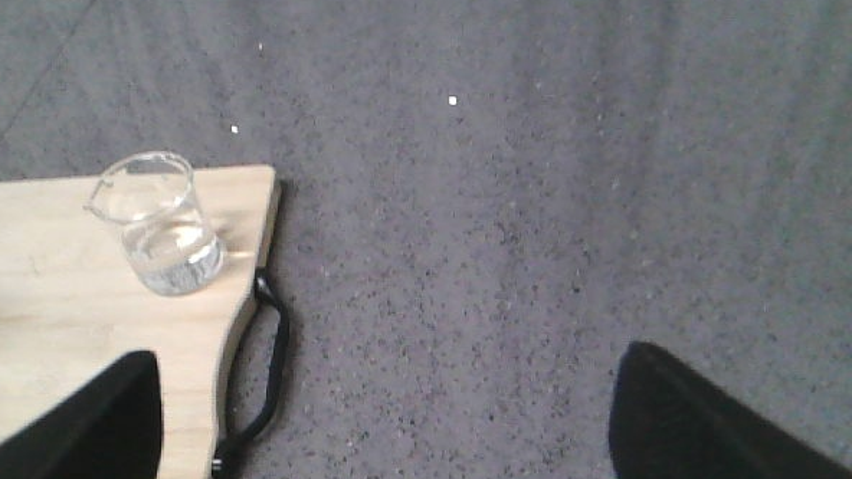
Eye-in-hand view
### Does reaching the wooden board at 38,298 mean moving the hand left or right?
left

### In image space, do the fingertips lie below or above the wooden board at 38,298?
below

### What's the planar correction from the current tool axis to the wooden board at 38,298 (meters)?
left 0.186, down 0.107

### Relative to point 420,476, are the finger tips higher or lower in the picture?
higher

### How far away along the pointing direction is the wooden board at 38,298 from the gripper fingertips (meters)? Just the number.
0.238

